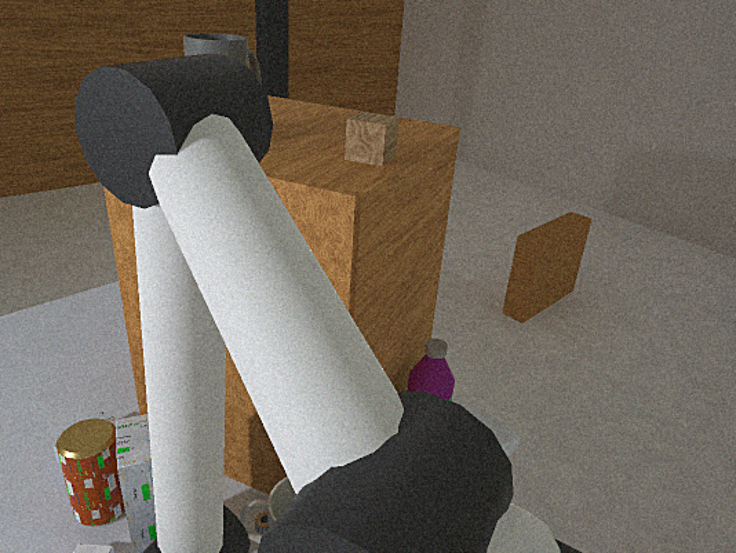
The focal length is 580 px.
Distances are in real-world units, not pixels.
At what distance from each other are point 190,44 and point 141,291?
0.330 metres

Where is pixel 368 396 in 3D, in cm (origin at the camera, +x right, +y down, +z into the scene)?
(0.0, 5.0, 23.9)

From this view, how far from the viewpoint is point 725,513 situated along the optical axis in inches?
64.00

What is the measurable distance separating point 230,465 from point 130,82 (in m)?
0.605

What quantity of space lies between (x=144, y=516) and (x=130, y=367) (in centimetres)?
45.2

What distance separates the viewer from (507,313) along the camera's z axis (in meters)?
2.506

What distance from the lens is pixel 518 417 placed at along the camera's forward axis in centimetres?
193.4

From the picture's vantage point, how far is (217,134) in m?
0.314

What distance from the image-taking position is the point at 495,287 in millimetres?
2743

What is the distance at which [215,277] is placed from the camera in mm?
273

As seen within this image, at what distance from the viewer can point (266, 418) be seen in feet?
0.817

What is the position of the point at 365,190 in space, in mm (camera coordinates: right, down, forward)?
(-2, -81, 550)

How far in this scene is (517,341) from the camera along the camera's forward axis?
234.3 cm

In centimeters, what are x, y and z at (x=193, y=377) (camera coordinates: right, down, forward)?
(-12.5, 7.3, 41.6)

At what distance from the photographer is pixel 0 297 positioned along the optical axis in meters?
2.391
